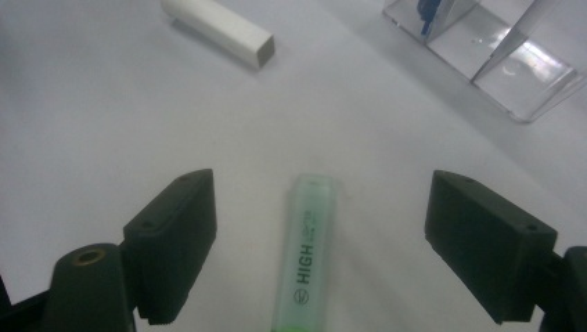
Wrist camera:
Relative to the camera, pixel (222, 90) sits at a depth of 20.7 centimeters.
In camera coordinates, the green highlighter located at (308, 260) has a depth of 15.2 centimeters.
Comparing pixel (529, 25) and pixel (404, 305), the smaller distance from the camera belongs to pixel (404, 305).
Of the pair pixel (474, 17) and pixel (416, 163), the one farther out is pixel (474, 17).
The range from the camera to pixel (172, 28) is 23.0 centimeters.
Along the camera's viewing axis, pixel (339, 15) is 22.4 centimeters out.
